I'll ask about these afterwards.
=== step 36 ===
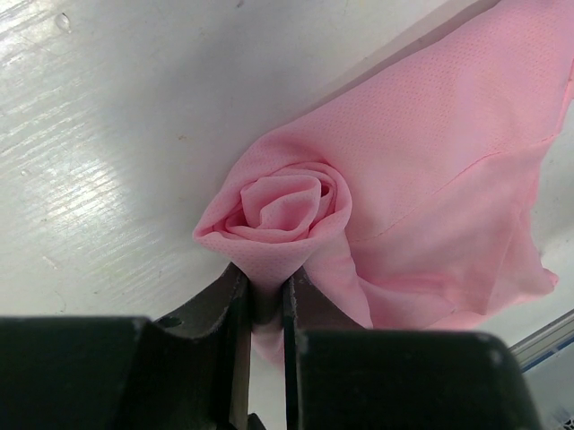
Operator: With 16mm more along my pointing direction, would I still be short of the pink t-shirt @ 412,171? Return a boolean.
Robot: true
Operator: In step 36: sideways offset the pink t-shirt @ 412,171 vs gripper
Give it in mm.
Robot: Best guess: 64mm right.
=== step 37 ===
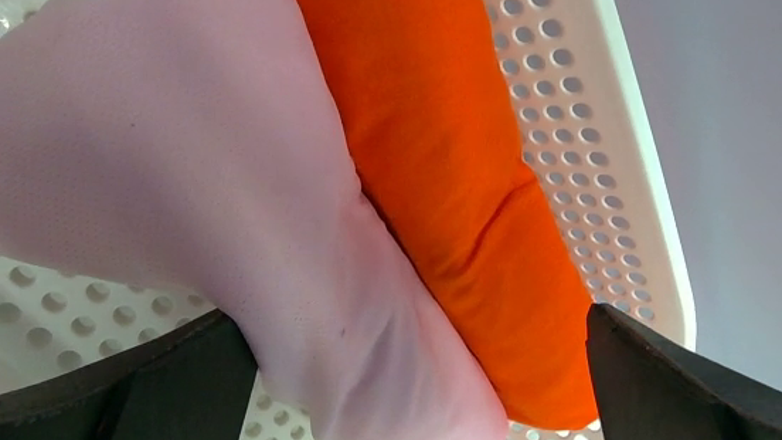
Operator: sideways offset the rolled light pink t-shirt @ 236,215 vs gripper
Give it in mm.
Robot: 43mm left, approximately.
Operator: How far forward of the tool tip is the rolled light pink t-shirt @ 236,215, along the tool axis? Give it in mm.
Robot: 6mm in the pointing direction.
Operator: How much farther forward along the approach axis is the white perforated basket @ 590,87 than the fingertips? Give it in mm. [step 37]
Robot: 84mm ahead.
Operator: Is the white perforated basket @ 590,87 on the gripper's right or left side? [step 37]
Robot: The white perforated basket @ 590,87? right.
